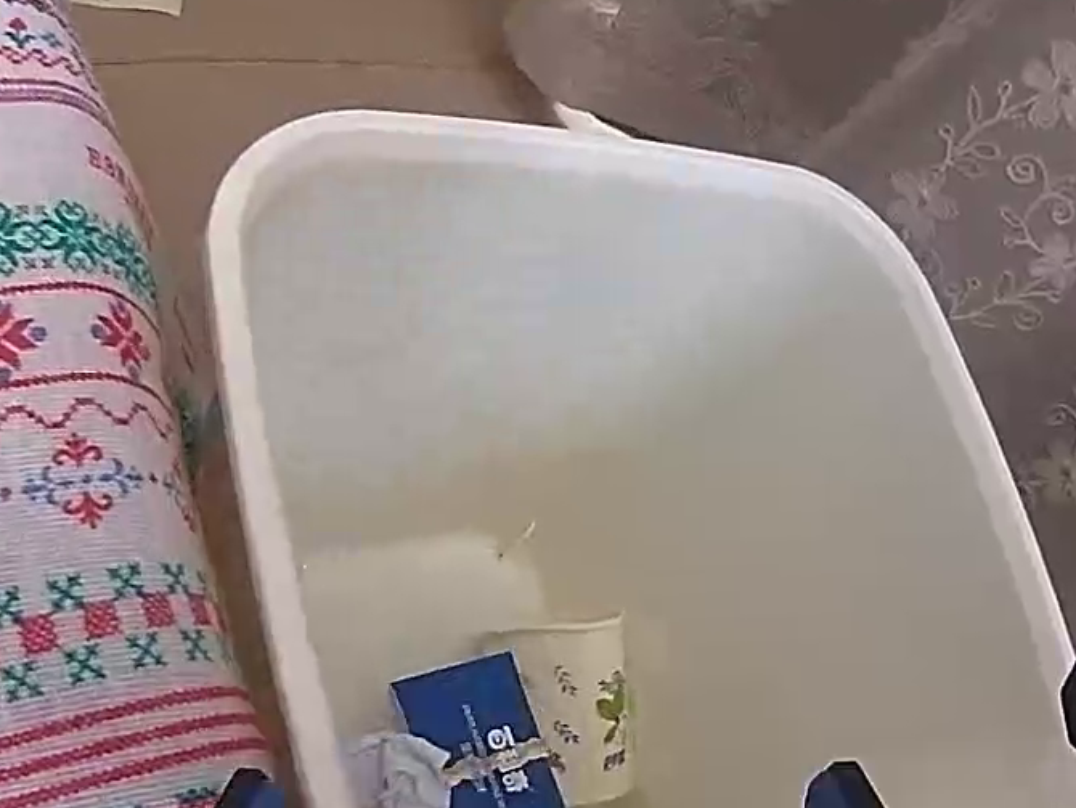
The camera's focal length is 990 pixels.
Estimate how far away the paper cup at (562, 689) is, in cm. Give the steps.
Physical size ≈ 8.1 cm
Endpoints: (553, 623), (579, 807)
Size in the image = √((579 - 553)² + (807 - 623)²) = 186 px
Distance = focal length × physical size / size in the image = 990 × 8.1 / 186 = 43.1 cm
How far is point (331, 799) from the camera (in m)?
0.158
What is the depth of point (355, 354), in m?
0.292
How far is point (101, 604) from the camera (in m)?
0.152
